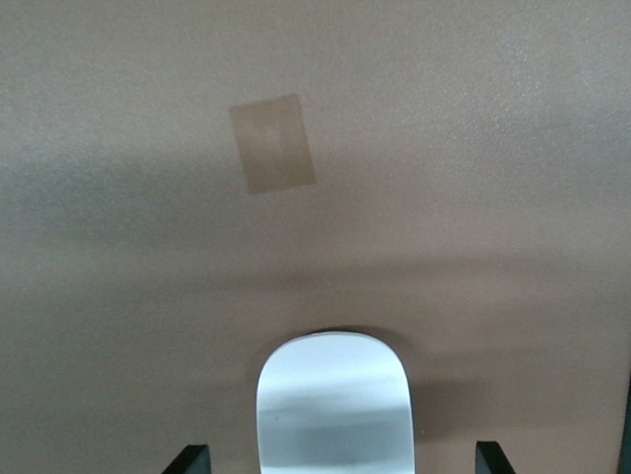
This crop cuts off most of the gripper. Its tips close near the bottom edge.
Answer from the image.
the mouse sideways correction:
0.3 cm left
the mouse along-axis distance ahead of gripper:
0.6 cm
